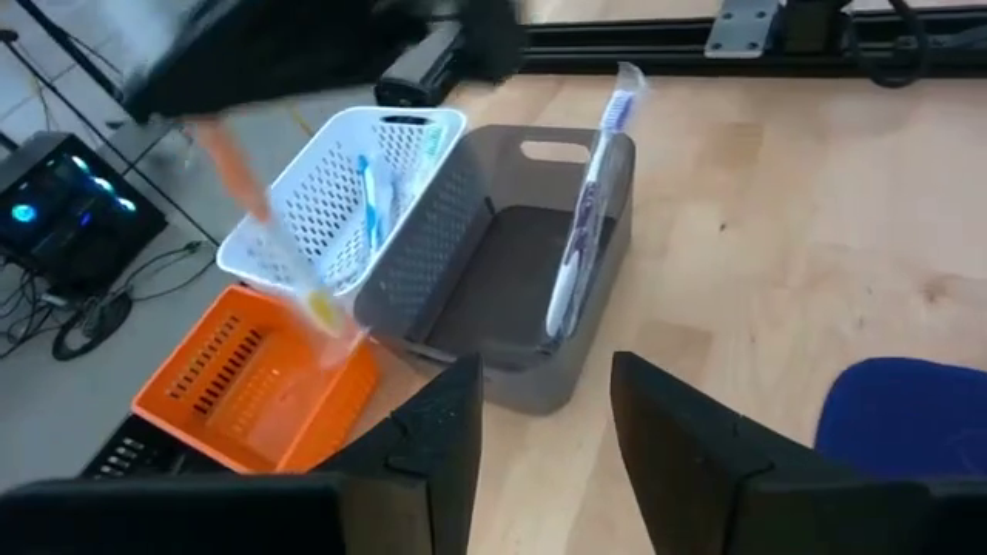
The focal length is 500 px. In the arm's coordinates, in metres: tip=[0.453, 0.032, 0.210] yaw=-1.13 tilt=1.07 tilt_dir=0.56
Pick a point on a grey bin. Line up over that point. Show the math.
Grey bin: pixel (454, 295)
Spot straight below the gripper: below the image
Error right in the image ~ -0.094 m
Error up in the image ~ 0.198 m
Image right, in the arm's axes = (cos(yaw), sin(yaw)) = (cos(-1.13), sin(-1.13)) = (0.427, -0.904)
Image up, in the arm's axes = (-sin(yaw), cos(yaw)) = (0.904, 0.427)
Move = error right * image right + error up * image up = -0.094 * (0.427, -0.904) + 0.198 * (0.904, 0.427) = (0.139, 0.170) m
Goal = tip + move = (0.453, 0.032) + (0.139, 0.170) = (0.592, 0.202) m
Length of the move = sqrt(0.139**2 + 0.170**2) = 0.220 m
Lined up before moving (within 0.02 m)? 0.220 >= 0.02, so no
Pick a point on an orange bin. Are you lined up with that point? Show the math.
Orange bin: pixel (241, 395)
Spot straight below the gripper: below the image
Error right in the image ~ -0.269 m
Error up in the image ~ 0.133 m
Image right, in the arm's axes = (cos(yaw), sin(yaw)) = (cos(-1.13), sin(-1.13)) = (0.427, -0.904)
Image up, in the arm's axes = (-sin(yaw), cos(yaw)) = (0.904, 0.427)
Move = error right * image right + error up * image up = -0.269 * (0.427, -0.904) + 0.133 * (0.904, 0.427) = (0.005, 0.300) m
Goal = tip + move = (0.453, 0.032) + (0.005, 0.300) = (0.458, 0.332) m
Length of the move = sqrt(0.005**2 + 0.300**2) = 0.300 m
Lined up (within 0.02 m)? 0.300 >= 0.02, so no
